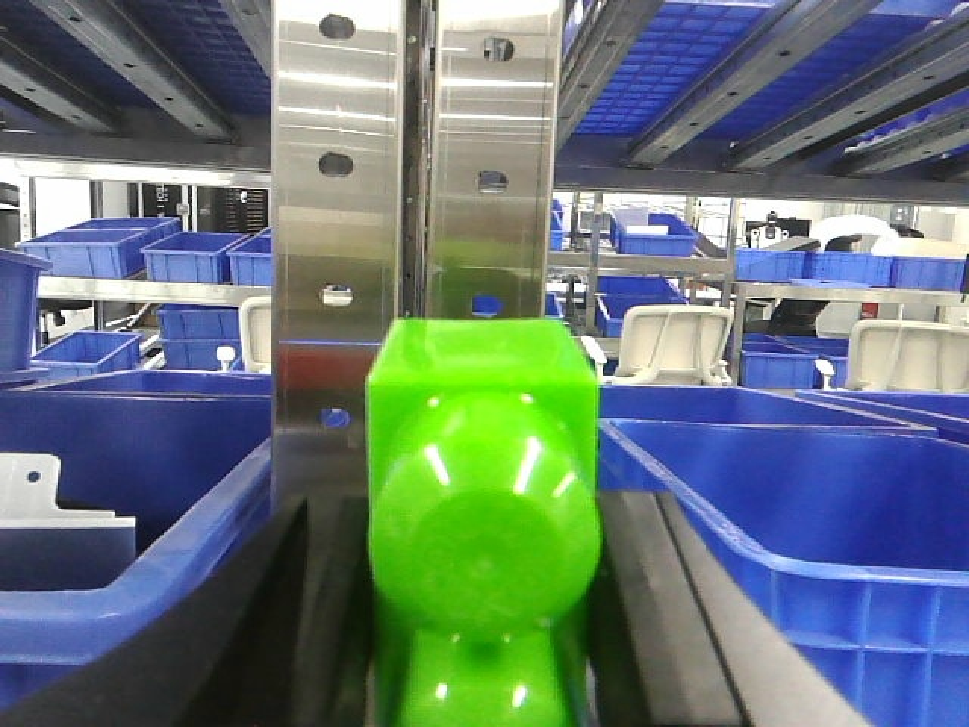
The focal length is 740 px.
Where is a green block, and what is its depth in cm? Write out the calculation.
Pixel: (482, 456)
Edges: (369, 523), (598, 520)
Size in pixels = √((598 - 369)² + (523 - 520)²) = 229 px
Actual size ≈ 2.9 cm
Depth = focal length × actual size / size in pixels = 740 × 2.9 / 229 = 9.4 cm
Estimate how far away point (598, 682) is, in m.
0.093
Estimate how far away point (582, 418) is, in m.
0.100
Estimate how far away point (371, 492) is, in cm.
9.5
